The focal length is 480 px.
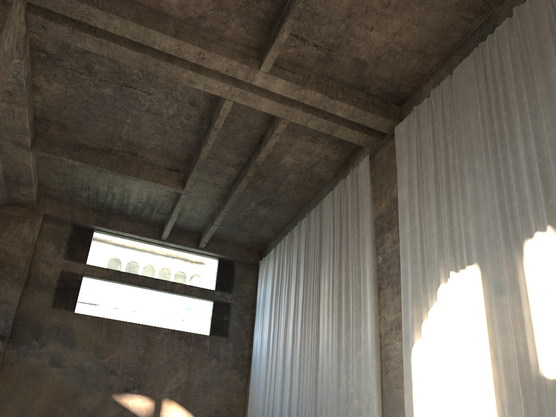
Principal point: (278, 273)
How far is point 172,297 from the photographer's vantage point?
149 ft

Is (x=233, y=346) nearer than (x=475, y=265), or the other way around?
(x=475, y=265)

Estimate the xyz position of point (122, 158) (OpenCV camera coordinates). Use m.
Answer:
(-4.58, -3.39, 14.10)

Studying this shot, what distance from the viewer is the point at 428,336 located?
8591mm

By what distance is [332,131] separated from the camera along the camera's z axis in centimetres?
1165

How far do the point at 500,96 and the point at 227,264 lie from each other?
40.9ft

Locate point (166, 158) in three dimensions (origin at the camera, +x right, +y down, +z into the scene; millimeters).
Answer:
(-3259, -3352, 14006)

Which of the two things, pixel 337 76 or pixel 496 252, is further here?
pixel 337 76

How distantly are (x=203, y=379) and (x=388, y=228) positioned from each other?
930 cm

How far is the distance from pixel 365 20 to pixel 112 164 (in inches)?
320

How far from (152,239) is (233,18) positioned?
31.9ft

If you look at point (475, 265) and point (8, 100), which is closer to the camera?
point (475, 265)

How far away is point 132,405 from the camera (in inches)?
618

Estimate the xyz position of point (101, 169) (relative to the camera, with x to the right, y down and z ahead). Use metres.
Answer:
(-5.09, -2.98, 13.77)

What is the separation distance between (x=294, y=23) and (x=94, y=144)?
24.0 feet

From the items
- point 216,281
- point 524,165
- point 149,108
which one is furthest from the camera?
point 216,281

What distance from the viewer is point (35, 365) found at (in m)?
15.0

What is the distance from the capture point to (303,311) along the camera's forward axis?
13.9 m

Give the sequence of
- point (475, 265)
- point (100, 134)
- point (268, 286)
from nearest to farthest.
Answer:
point (475, 265)
point (100, 134)
point (268, 286)

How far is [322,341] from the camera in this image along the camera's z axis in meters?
12.3

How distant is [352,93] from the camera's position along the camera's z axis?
1097 cm

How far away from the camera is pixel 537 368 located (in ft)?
21.1

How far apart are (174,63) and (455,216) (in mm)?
6540
